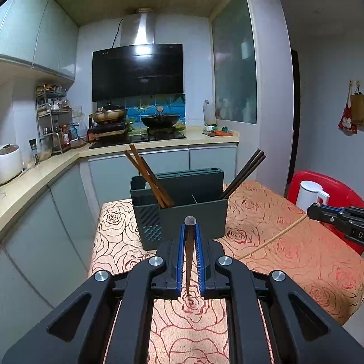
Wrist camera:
distance from camera to the rose cloth near (286, 246) (millimetres) ... 358
camera-nearest of the caddy near (212, 221) and the point at (145, 146) ... caddy near (212, 221)
the point at (312, 231) depth value (millimetres) ... 391
